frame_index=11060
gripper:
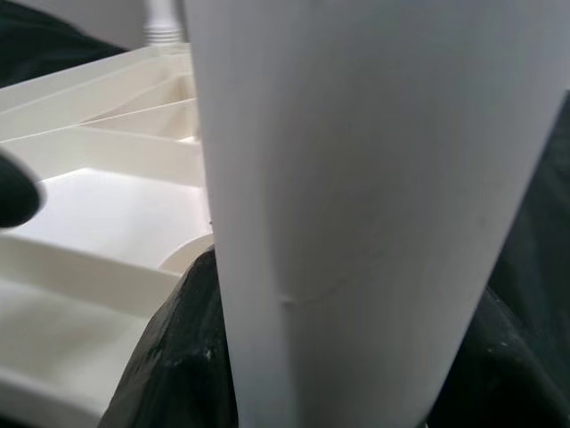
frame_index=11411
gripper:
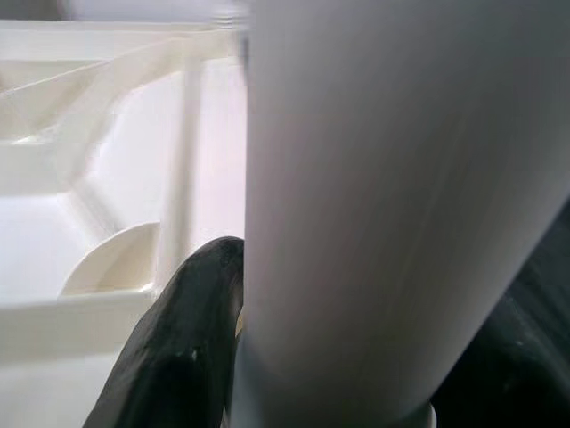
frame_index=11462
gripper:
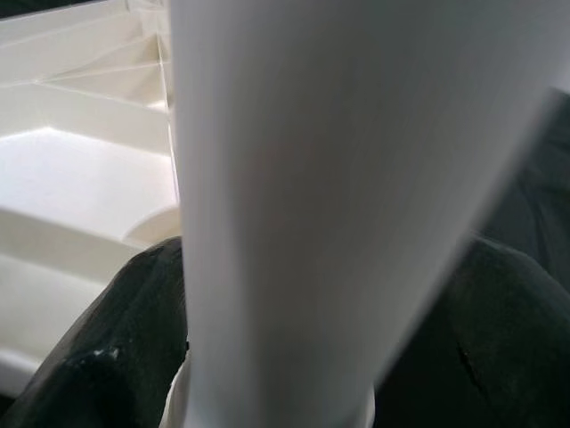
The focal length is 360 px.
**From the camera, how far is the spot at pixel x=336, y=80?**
6.5 centimetres

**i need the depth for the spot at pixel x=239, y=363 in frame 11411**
6.5 centimetres

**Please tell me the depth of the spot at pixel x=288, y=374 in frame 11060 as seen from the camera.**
5.7 centimetres

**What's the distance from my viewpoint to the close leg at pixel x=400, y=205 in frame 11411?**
5.0 centimetres

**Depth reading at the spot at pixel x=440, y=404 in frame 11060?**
5.9 centimetres

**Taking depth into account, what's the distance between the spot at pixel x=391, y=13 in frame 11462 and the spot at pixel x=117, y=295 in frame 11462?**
7.0 centimetres

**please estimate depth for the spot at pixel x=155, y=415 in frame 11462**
6.6 centimetres

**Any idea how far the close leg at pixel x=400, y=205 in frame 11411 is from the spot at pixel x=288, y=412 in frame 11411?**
4.1 centimetres

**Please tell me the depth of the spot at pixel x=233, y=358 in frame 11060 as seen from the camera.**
6.1 centimetres

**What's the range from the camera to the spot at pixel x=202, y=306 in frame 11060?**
6.1 centimetres

